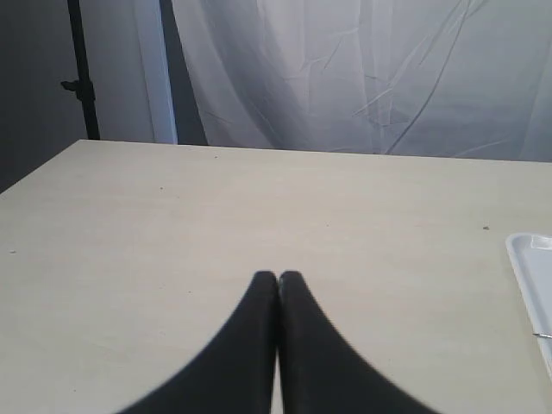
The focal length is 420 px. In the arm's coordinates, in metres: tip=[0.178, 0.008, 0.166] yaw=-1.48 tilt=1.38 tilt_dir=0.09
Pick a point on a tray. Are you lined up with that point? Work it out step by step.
Tray: at (530, 259)
Spot straight below the gripper: below the picture
Offset right in the picture ≈ 0.268 m
Offset up in the picture ≈ 0.256 m
Picture right, in the arm's axes = (cos(yaw), sin(yaw)) = (cos(-1.48), sin(-1.48)) = (0.091, -0.996)
Picture up, in the arm's axes = (-sin(yaw), cos(yaw)) = (0.996, 0.091)
Move = offset right * picture right + offset up * picture up = 0.268 * (0.091, -0.996) + 0.256 * (0.996, 0.091) = (0.279, -0.244) m
New position = tip + move = (0.178, 0.008) + (0.279, -0.244) = (0.457, -0.236) m
Distance to move = sqrt(0.279^2 + (-0.244)^2) = 0.371 m
Lined up (within 0.02 m)? 0.371 >= 0.02, so no
